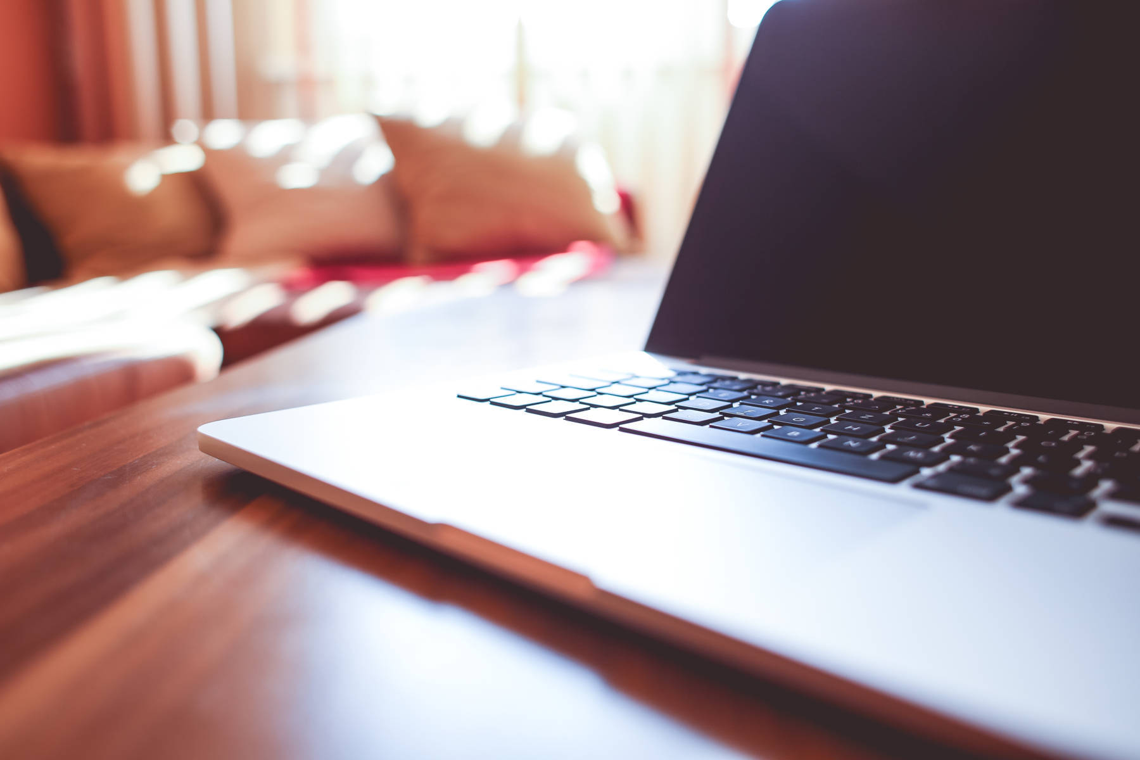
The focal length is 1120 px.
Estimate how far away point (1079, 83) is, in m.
0.336
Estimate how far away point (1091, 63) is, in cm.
33.6
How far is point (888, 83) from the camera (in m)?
0.368
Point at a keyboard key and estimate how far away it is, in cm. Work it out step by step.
Location: (774, 449)
Edges: (624, 426), (916, 472)
Size in pixels = sqrt((916 - 624)^2 + (472 - 426)^2) = 296 px
Actual size ≈ 7.6 cm
Distance from the camera = focal length * actual size / size in pixels = 1120 * 7.6 / 296 = 28.8 cm
